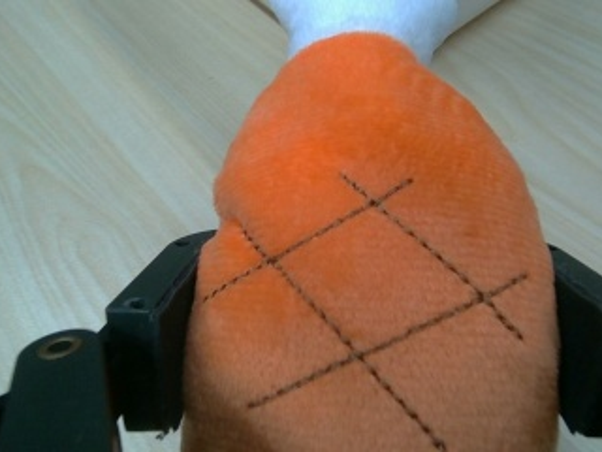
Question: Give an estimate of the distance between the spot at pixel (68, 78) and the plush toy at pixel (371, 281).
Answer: 0.22 m.

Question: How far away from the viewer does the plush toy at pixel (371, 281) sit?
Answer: 0.06 m.

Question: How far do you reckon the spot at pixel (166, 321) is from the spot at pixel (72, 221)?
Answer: 0.14 m.

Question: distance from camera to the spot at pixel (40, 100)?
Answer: 0.21 m.

